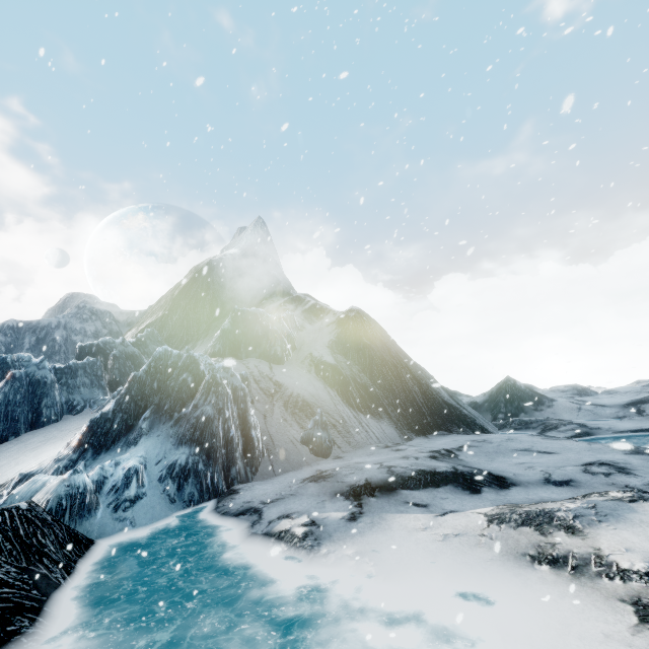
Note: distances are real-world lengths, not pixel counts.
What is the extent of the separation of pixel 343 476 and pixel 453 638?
20.7ft

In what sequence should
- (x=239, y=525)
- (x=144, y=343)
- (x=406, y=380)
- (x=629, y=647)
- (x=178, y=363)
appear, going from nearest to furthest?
(x=629, y=647), (x=239, y=525), (x=178, y=363), (x=406, y=380), (x=144, y=343)

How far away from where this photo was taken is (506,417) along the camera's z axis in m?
29.2

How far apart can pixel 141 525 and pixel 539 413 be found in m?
30.9

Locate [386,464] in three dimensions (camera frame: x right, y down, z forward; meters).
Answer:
(2.02, 4.54, 10.50)

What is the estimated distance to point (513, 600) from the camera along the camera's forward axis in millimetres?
4340

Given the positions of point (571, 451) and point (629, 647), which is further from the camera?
point (571, 451)

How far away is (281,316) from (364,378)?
30.9 feet

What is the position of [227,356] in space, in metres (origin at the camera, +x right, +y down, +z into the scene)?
(-6.41, 2.11, 21.47)

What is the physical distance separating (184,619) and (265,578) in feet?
4.29

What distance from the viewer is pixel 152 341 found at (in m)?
31.9

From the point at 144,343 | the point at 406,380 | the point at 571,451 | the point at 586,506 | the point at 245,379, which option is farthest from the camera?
the point at 144,343

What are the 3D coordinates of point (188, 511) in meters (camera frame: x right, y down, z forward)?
(-4.07, 5.58, 9.67)

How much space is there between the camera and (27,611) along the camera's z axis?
467 centimetres

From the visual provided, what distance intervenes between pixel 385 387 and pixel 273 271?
83.4 ft

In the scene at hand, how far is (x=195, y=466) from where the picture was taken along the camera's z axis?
11031 millimetres

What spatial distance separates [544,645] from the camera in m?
3.55

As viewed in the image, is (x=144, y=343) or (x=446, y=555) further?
(x=144, y=343)

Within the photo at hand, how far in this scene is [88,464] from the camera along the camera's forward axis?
1098 cm

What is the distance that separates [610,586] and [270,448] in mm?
12086

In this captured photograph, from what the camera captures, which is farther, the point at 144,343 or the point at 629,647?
the point at 144,343

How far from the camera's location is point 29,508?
648cm

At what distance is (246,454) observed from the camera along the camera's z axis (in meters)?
13.1
